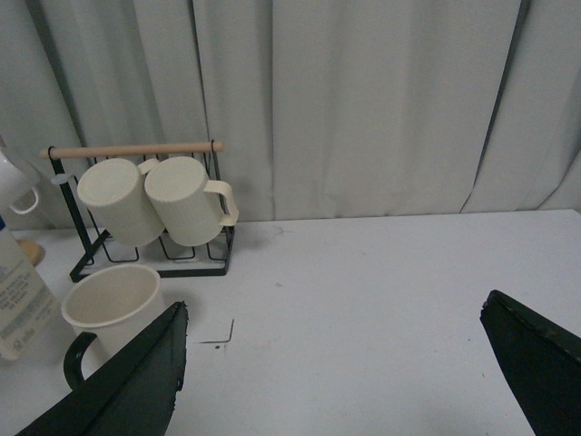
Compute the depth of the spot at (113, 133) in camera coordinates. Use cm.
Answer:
Somewhere near 52.6 centimetres.
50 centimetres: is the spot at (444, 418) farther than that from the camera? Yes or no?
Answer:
no
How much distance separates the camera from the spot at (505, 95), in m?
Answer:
Its depth is about 0.511 metres.
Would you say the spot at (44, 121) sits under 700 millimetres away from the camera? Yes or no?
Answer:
yes
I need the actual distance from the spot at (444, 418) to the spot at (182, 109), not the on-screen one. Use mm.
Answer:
It comes to 484 millimetres.
